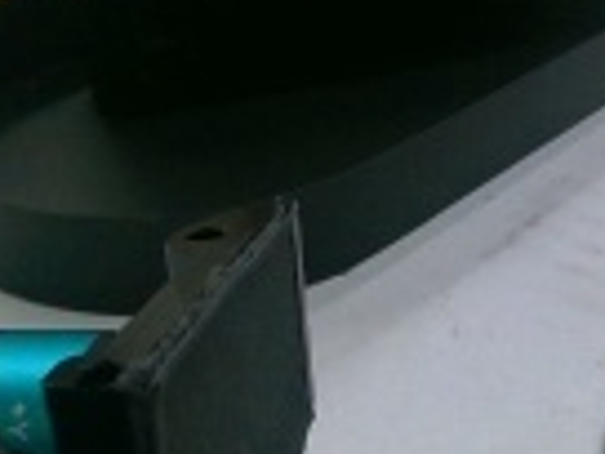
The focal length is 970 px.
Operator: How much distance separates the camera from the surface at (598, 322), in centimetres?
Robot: 23.3 cm
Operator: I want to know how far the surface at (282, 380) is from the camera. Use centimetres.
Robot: 9.7 cm
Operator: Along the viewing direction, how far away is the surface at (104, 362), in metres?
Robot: 0.077 m
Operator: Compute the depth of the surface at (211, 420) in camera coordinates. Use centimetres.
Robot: 8.2 cm
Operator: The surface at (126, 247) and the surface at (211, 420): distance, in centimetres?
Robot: 16.0 cm
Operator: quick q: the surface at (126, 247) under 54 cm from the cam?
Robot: Yep
